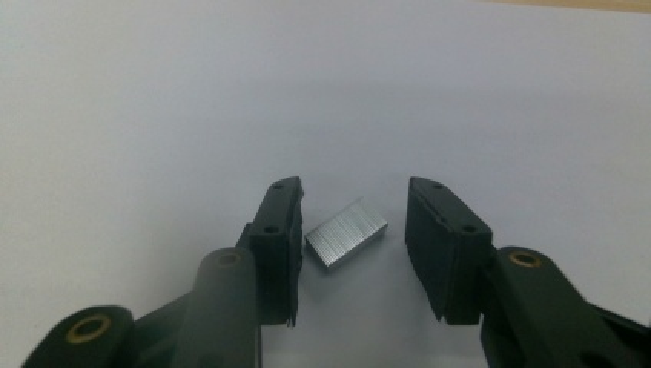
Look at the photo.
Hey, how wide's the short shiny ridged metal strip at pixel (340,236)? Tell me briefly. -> About 1.2 cm.
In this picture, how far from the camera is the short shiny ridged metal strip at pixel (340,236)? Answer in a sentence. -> That's 10.4 cm.
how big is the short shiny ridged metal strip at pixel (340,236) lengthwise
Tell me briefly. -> Probably 2.4 cm.
